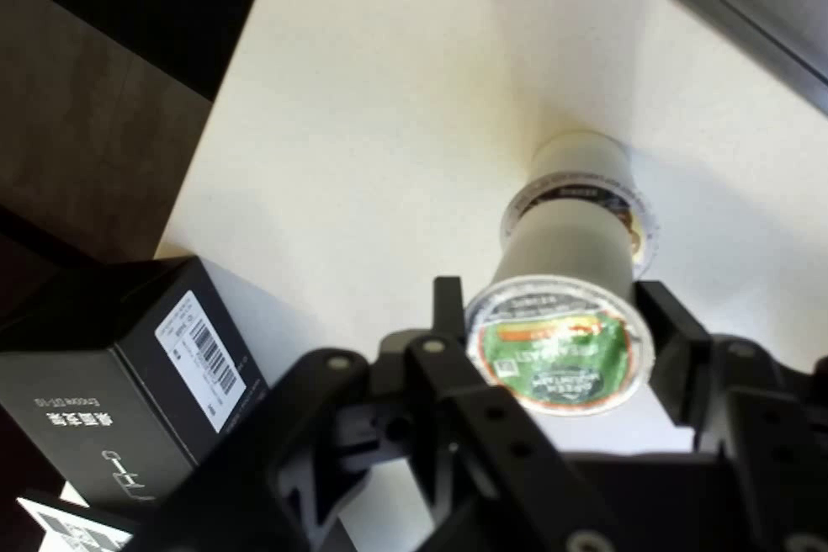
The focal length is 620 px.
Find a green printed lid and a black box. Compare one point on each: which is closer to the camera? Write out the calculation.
Green printed lid: at (559, 336), depth ≈ 15.1 cm
Black box: at (117, 368), depth ≈ 25.1 cm
Depths: 15.1 < 25.1
Closer to the camera: green printed lid
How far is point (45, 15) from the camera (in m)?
1.254
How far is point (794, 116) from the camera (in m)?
0.206
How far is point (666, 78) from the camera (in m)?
0.207
